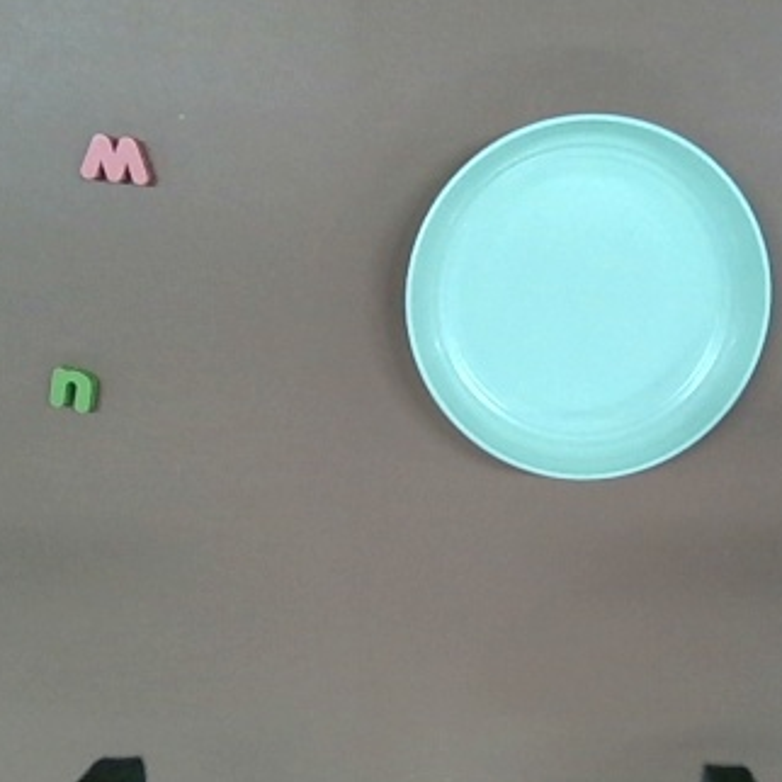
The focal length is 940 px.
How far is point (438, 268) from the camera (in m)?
0.52
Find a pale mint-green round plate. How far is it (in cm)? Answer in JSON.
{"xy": [588, 275], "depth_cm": 52.6}
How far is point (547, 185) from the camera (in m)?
0.51
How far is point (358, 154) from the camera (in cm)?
51.2
